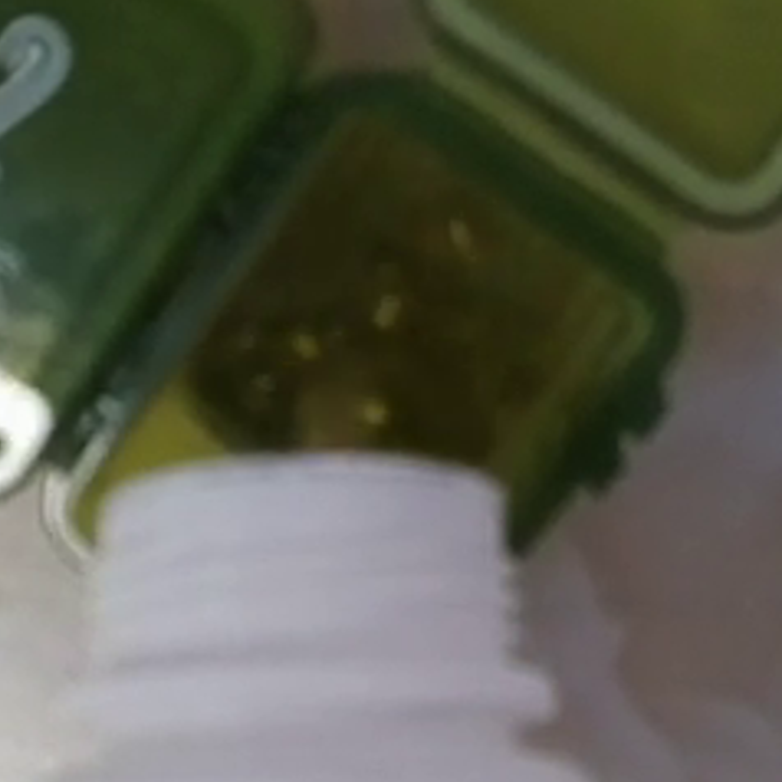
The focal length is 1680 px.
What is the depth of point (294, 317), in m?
0.11
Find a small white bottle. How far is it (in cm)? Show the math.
Position in the image: (313, 701)
Opposite edges: (77, 698), (553, 698)
Span in pixels = 553 - 77 = 476 px
Actual span ≈ 2.6 cm
Distance = focal length · actual span / span in pixels = 1680 · 2.6 / 476 = 9.2 cm
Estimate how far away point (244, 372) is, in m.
0.11
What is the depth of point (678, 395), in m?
0.13
